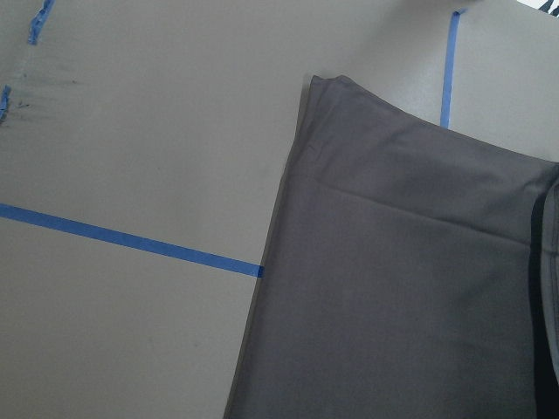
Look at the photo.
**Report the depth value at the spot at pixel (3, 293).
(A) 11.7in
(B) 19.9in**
A

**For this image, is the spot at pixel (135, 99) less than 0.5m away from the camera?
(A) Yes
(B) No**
A

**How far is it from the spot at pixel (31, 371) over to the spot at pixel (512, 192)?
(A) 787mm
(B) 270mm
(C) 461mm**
C

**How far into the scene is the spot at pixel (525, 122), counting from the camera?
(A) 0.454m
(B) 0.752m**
A

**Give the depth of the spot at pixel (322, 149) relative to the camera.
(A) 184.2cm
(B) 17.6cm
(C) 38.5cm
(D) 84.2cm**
C

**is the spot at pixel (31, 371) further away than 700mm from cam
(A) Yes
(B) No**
B

